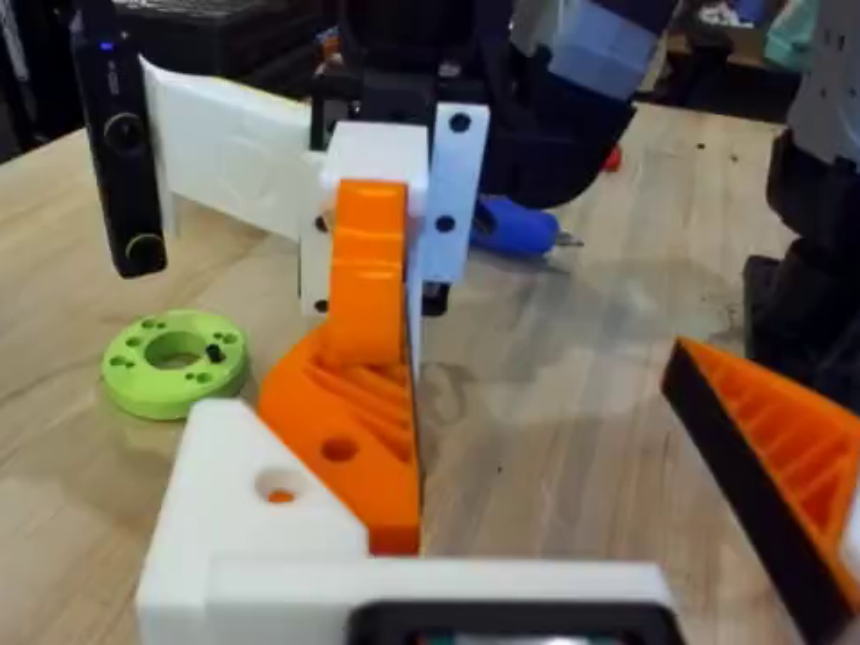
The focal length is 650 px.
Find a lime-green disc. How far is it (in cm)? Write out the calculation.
Pixel: (176, 355)
Opposite edges: (103, 364), (246, 364)
Span in the image = 246 − 103 = 143 px
Actual span ≈ 8.7 cm
Distance from the camera = focal length × actual span ÷ span in the image = 650 × 8.7 ÷ 143 = 39.5 cm
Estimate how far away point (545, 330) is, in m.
0.473
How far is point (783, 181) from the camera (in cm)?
40.7
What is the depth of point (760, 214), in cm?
63.1
